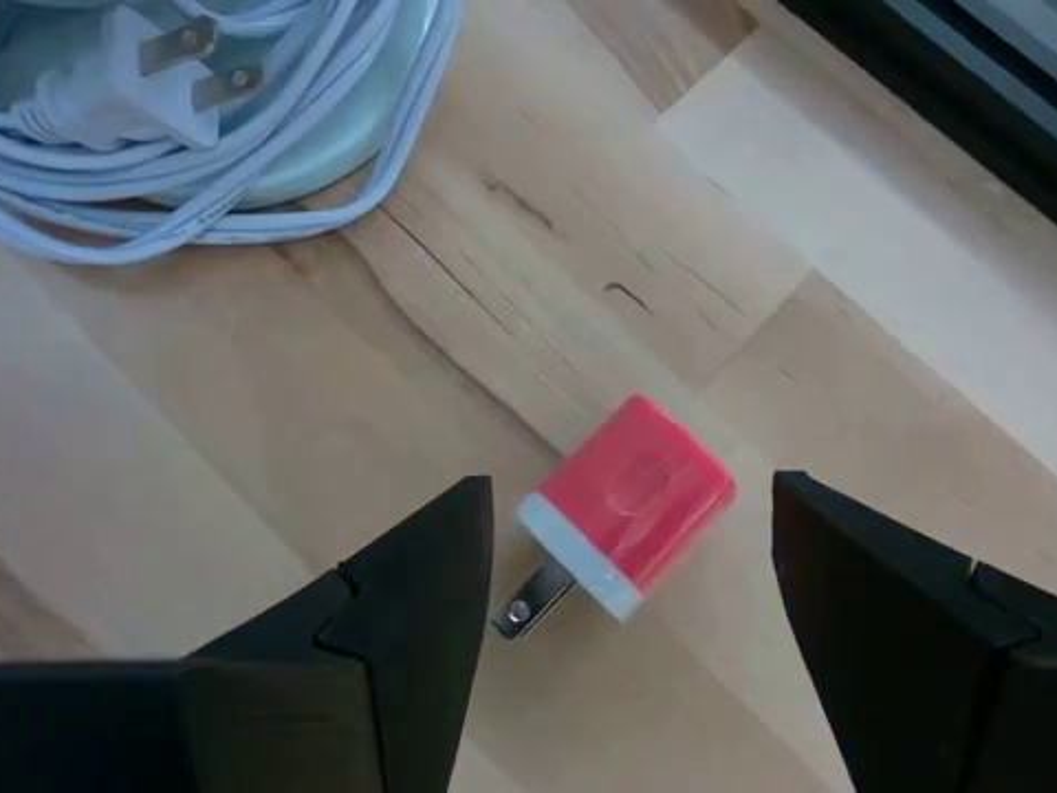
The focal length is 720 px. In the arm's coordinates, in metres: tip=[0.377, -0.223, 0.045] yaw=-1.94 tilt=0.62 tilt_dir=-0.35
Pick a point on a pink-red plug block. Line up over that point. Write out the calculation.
Pink-red plug block: pixel (628, 505)
Where the gripper would land: (638, 522)
Offset right in the image ≈ -0.001 m
Offset up in the image ≈ 0.003 m
Image right, in the arm's axes = (cos(yaw), sin(yaw)) = (cos(-1.94), sin(-1.94)) = (-0.361, -0.933)
Image up, in the arm's axes = (-sin(yaw), cos(yaw)) = (0.933, -0.361)
Move = offset right × image right + offset up × image up = -0.001 × (-0.361, -0.933) + 0.003 × (0.933, -0.361) = (0.003, 0.000) m
Goal = tip + move = (0.377, -0.223) + (0.003, 0.000) = (0.380, -0.223) m
Distance to move = √(0.003² + 0.000²) = 0.003 m
Lined up to begin with (within 0.02 m)? 0.003 < 0.02, so yes
